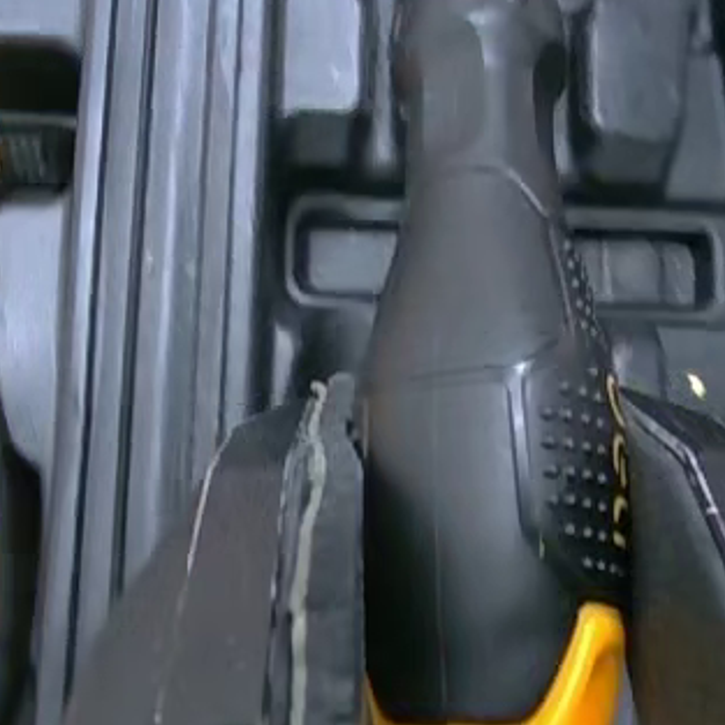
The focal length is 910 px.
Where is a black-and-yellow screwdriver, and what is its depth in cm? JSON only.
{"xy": [478, 390], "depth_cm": 8.2}
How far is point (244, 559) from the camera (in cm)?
6.5
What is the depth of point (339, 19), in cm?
13.3
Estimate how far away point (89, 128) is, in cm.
12.3
